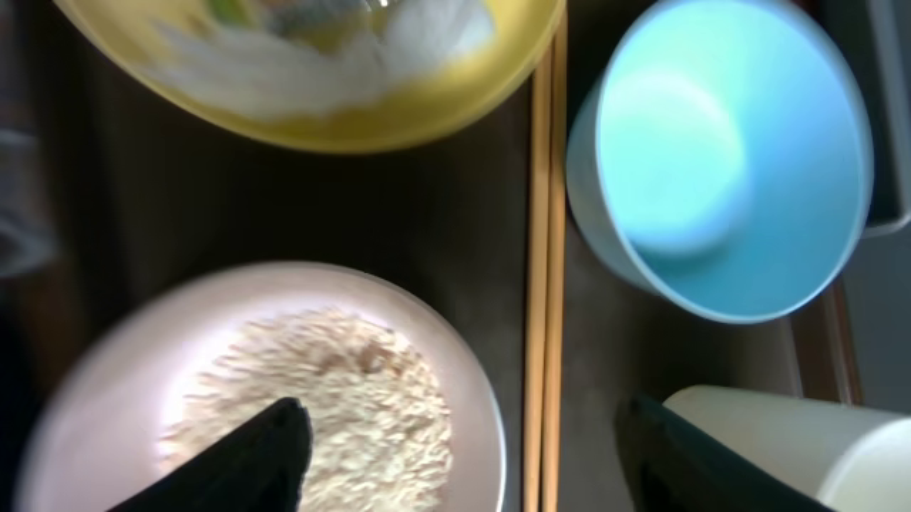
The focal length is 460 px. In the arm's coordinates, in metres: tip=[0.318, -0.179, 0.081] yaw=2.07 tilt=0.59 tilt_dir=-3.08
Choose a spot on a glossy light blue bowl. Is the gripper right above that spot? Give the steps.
Glossy light blue bowl: at (719, 155)
Going straight down, the gripper lands at: (401, 365)
Error right in the image ≈ 0.146 m
Error up in the image ≈ 0.091 m
Image right, in the arm's axes = (cos(yaw), sin(yaw)) = (cos(2.07), sin(2.07)) = (-0.479, 0.878)
Image up, in the arm's axes = (-sin(yaw), cos(yaw)) = (-0.878, -0.479)
Move = error right * image right + error up * image up = 0.146 * (-0.479, 0.878) + 0.091 * (-0.878, -0.479) = (-0.150, 0.085) m
Target = tip + move = (0.318, -0.179) + (-0.150, 0.085) = (0.168, -0.094) m
Distance to move = sqrt((-0.150)^2 + 0.085^2) = 0.172 m
Lined up (within 0.02 m)? 0.172 >= 0.02, so no
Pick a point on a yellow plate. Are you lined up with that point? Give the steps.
Yellow plate: at (437, 104)
Going straight down, the gripper lands at: (401, 365)
Error right in the image ≈ 0.011 m
Error up in the image ≈ 0.094 m
Image right, in the arm's axes = (cos(yaw), sin(yaw)) = (cos(2.07), sin(2.07)) = (-0.479, 0.878)
Image up, in the arm's axes = (-sin(yaw), cos(yaw)) = (-0.878, -0.479)
Move = error right * image right + error up * image up = 0.011 * (-0.479, 0.878) + 0.094 * (-0.878, -0.479) = (-0.088, -0.035) m
Target = tip + move = (0.318, -0.179) + (-0.088, -0.035) = (0.230, -0.214) m
Distance to move = sqrt((-0.088)^2 + (-0.035)^2) = 0.095 m
Lined up (within 0.02 m)? 0.095 >= 0.02, so no
